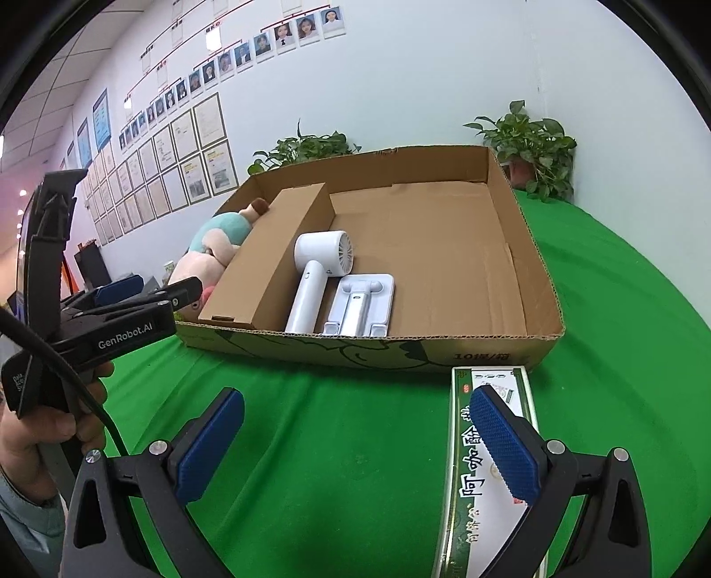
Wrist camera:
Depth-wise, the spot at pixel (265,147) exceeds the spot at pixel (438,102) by 33.1 cm.
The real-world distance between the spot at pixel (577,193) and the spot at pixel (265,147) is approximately 147.7 cm.
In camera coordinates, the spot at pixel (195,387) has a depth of 27.0 cm.
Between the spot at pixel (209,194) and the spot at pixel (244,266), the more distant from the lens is the spot at pixel (209,194).
